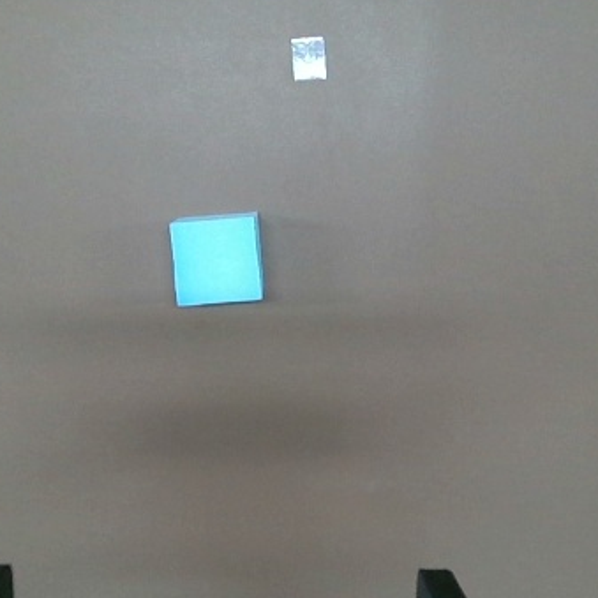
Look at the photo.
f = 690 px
Distance from the claw tips to the blue block at (217, 270) is estimated at 34cm.
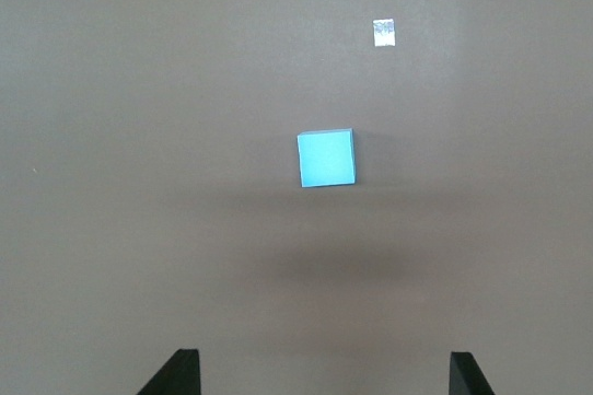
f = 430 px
Distance from the claw tips to the blue block at (326, 155) is estimated at 34cm.
